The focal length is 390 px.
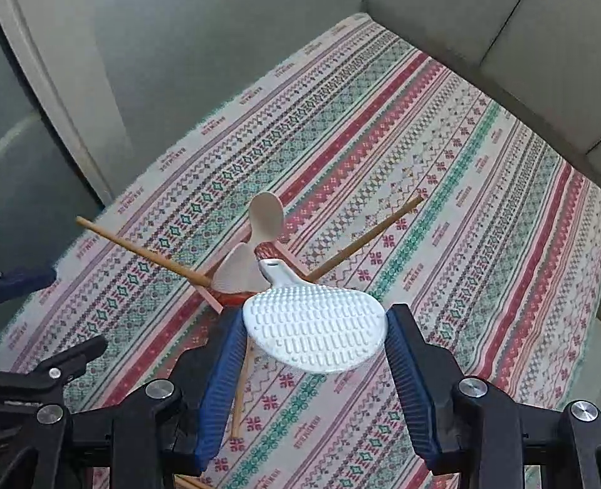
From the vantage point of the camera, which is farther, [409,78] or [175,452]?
[409,78]

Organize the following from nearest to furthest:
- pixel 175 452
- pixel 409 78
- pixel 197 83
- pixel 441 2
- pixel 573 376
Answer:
pixel 175 452
pixel 573 376
pixel 409 78
pixel 197 83
pixel 441 2

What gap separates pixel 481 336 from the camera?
0.420 meters

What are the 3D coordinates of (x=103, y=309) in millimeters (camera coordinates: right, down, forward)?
(-215, 73, 378)

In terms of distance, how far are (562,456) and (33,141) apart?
46.8 cm

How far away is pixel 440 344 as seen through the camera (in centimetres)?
40.4

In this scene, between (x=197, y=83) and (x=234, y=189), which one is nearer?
(x=234, y=189)

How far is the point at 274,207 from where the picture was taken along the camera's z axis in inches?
11.26

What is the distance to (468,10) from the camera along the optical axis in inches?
31.58

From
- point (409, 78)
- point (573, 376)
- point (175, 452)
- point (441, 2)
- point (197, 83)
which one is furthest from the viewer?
point (441, 2)

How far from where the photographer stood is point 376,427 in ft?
1.222

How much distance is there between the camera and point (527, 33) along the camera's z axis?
2.411ft

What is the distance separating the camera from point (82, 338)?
0.363 meters

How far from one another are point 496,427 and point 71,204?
21.67 inches

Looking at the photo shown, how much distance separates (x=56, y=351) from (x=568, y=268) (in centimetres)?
66.7

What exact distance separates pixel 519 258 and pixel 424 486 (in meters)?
0.316

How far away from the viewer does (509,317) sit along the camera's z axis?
43.0cm

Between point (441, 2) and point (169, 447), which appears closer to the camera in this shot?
point (169, 447)

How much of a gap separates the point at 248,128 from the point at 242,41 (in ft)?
1.199

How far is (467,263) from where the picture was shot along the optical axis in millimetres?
453

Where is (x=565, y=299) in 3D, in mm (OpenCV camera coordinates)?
(368, 84, 445)

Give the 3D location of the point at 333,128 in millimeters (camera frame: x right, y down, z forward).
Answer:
(44, -153, 498)

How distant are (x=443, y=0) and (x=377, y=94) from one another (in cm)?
57.8
